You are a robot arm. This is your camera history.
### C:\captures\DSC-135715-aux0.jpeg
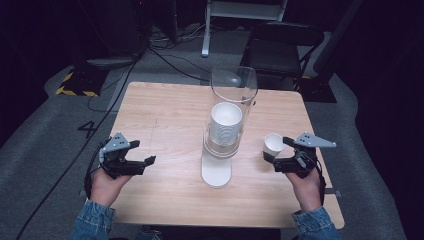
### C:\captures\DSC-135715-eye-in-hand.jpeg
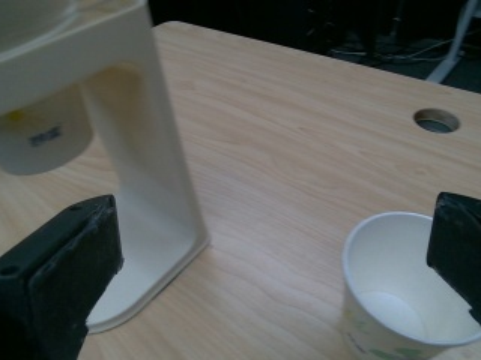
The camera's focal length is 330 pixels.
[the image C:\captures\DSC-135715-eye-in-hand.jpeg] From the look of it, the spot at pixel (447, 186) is 30.0 cm from the camera.
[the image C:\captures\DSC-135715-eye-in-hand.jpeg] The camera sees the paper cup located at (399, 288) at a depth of 22.5 cm.
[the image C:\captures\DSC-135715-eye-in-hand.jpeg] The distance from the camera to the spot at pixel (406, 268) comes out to 21.0 cm.
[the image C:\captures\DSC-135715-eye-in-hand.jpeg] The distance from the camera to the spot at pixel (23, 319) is 5.6 cm.
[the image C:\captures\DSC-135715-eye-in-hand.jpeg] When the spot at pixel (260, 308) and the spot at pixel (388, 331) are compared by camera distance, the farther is the spot at pixel (260, 308).
